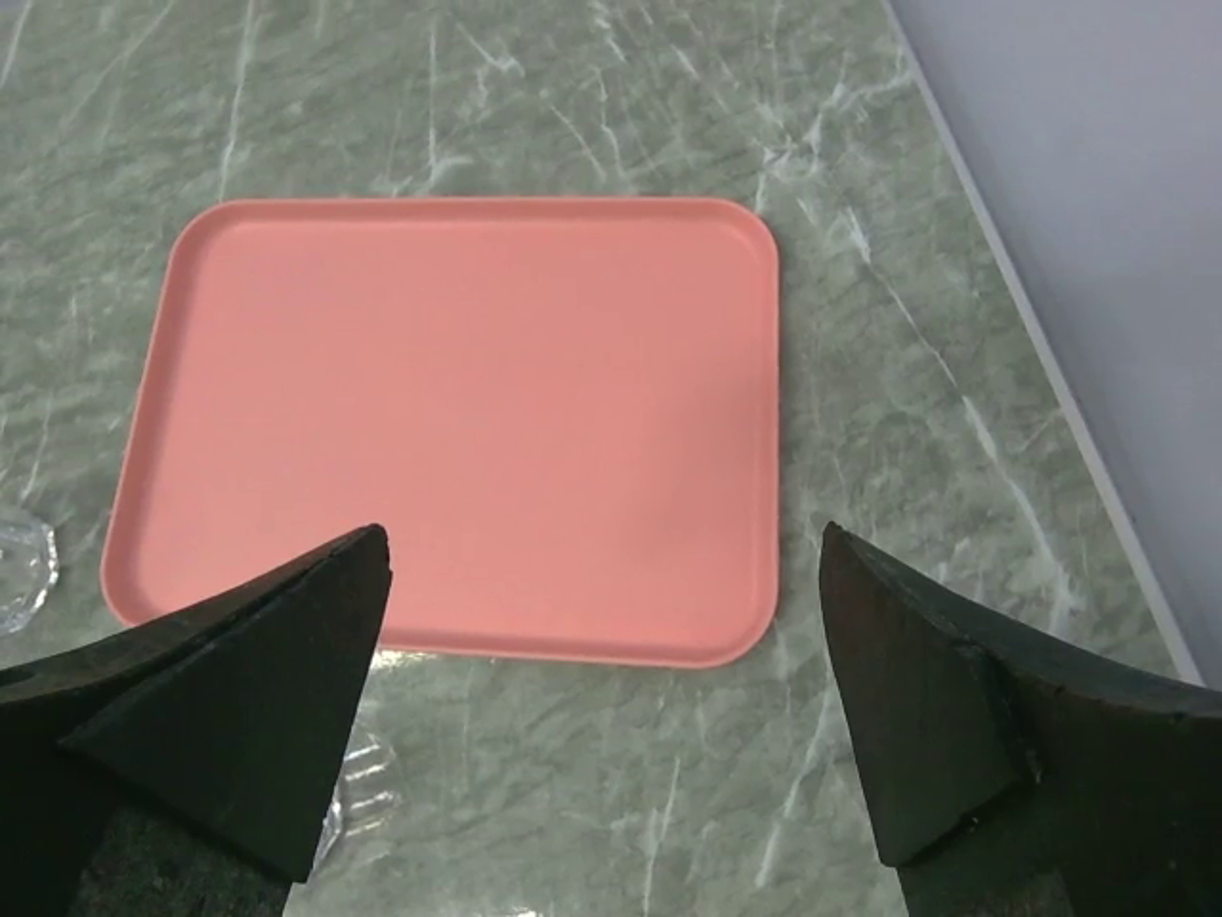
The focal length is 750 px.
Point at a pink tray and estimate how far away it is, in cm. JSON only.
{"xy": [527, 386], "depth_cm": 35.9}
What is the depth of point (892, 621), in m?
0.11
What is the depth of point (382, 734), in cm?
32.6
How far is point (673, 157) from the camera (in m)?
0.39
